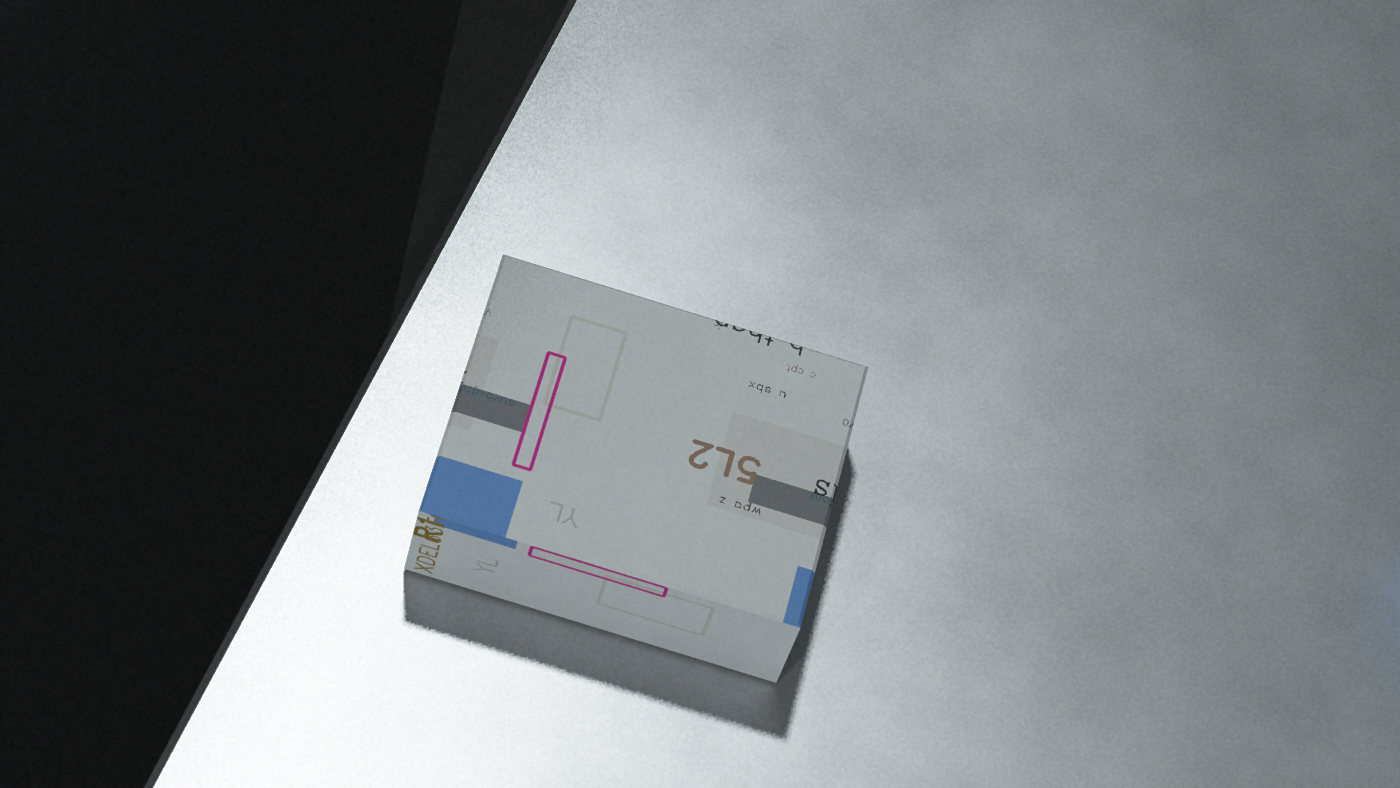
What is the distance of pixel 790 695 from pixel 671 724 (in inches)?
1.07

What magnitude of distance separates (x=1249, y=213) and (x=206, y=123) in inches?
13.68

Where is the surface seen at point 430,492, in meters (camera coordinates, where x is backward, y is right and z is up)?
(-0.825, -0.056, -0.020)

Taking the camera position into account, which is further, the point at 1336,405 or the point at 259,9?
the point at 259,9

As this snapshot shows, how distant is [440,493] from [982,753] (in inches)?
5.07

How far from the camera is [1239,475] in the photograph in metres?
0.90

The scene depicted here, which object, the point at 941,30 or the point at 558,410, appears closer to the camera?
the point at 558,410

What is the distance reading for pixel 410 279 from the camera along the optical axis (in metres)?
1.79

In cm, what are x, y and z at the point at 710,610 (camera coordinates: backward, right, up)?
(-82.8, 0.2, -4.5)

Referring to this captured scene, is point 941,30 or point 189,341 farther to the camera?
point 189,341

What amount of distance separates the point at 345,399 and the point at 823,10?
2.546 feet

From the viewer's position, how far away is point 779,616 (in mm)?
825

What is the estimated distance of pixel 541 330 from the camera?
0.85 m

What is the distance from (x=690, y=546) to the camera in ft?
2.72

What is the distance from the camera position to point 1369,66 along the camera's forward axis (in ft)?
3.17

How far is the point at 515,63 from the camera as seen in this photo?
1.86 meters

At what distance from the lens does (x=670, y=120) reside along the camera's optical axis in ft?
3.01

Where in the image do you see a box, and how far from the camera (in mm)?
[638,469], 837 mm
